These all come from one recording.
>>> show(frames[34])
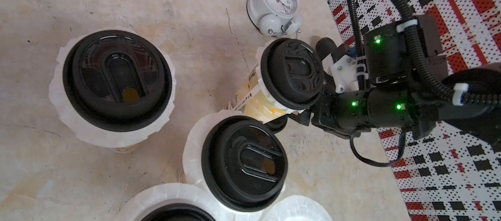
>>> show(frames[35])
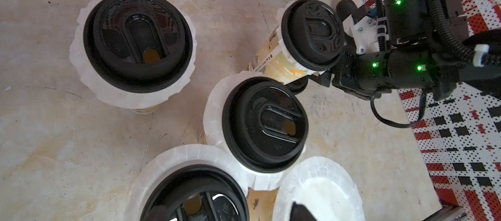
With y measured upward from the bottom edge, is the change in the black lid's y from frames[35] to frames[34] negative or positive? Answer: negative
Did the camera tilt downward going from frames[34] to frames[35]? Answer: yes
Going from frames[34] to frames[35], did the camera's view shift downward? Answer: yes
